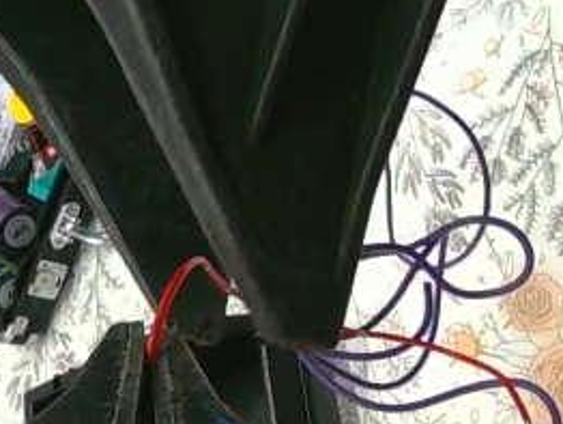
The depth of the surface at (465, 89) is 0.451 metres.
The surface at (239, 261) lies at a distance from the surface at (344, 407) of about 0.329 metres.
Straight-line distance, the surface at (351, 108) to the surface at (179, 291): 0.059 metres.
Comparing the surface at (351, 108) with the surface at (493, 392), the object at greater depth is the surface at (493, 392).
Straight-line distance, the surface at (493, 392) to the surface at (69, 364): 0.323 metres.
